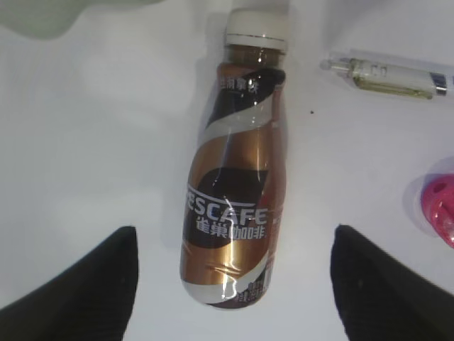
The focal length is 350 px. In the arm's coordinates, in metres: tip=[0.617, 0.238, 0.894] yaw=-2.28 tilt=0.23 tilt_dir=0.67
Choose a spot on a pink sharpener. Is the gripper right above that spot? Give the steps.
Pink sharpener: pixel (437, 197)
Where the gripper would land: (261, 179)
Gap right in the picture ≈ 0.097 m
Gap up in the picture ≈ -0.017 m
Picture right, in the arm's axes = (cos(yaw), sin(yaw)) = (cos(-2.28), sin(-2.28)) = (-0.651, -0.759)
Picture up, in the arm's axes = (-sin(yaw), cos(yaw)) = (0.759, -0.651)
Move = gap right × picture right + gap up × picture up = 0.097 × (-0.651, -0.759) + (-0.017) × (0.759, -0.651) = (-0.076, -0.063) m
Target = tip + move = (0.617, 0.238) + (-0.076, -0.063) = (0.541, 0.175) m
Length of the move = √((-0.076)² + (-0.063)²) = 0.099 m
Lined up (within 0.02 m)? 0.099 ≥ 0.02, so no
